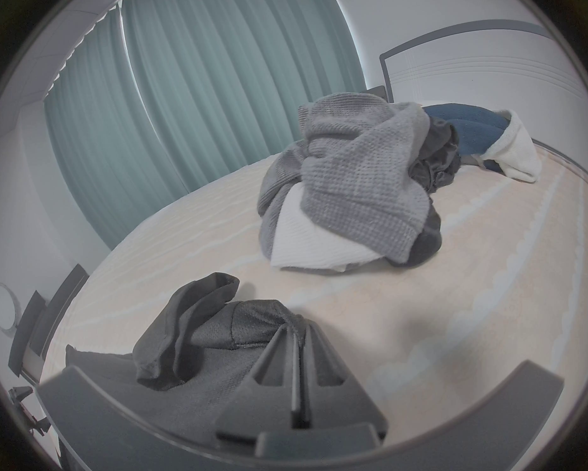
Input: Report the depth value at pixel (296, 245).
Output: 13.1 centimetres.
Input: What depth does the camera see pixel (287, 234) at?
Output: 14.1 centimetres.
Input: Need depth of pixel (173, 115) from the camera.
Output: 92.0 centimetres.
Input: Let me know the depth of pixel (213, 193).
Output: 58.6 centimetres.
